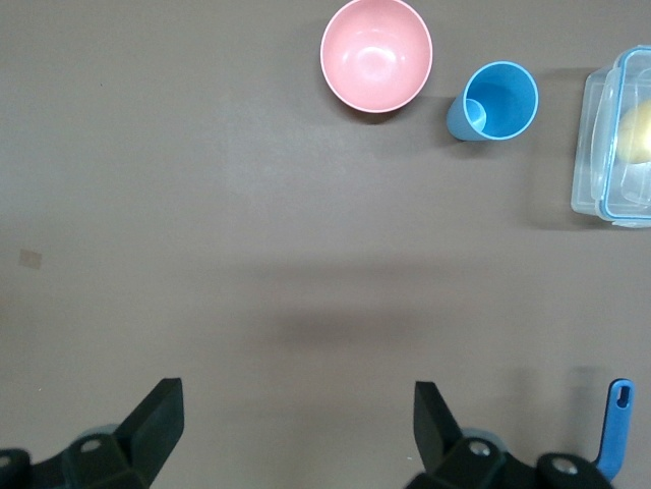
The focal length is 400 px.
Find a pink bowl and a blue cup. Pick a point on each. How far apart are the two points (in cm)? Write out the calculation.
Pink bowl: at (376, 43), depth: about 50.0 cm
Blue cup: at (495, 106), depth: about 50.0 cm
Offset in the image plane: about 17.2 cm
Depth offset = 50.0 - 50.0 = 0.0 cm
Total distance = sqrt(offset in the image plane^2 + depth offset^2) = sqrt(17.2^2 + 0.0^2) = 17.2 cm
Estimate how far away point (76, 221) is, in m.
0.540
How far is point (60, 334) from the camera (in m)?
0.560
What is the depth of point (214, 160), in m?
0.533
